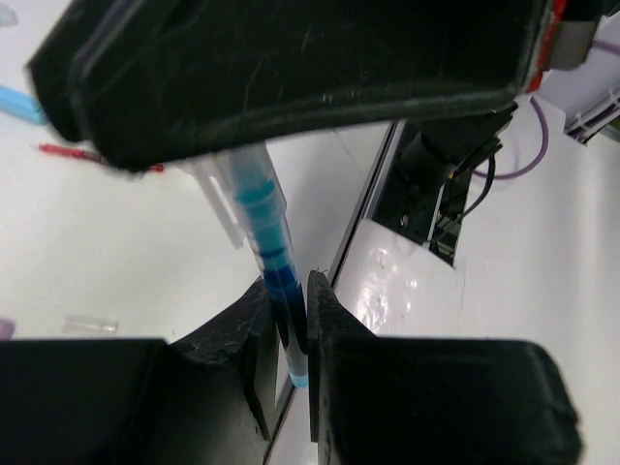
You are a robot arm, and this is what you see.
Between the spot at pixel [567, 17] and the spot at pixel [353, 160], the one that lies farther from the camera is the spot at pixel [353, 160].
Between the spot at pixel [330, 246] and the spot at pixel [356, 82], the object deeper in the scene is the spot at pixel [330, 246].
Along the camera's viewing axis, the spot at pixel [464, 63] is 0.06 meters out.
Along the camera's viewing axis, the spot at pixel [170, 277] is 0.36 meters out.
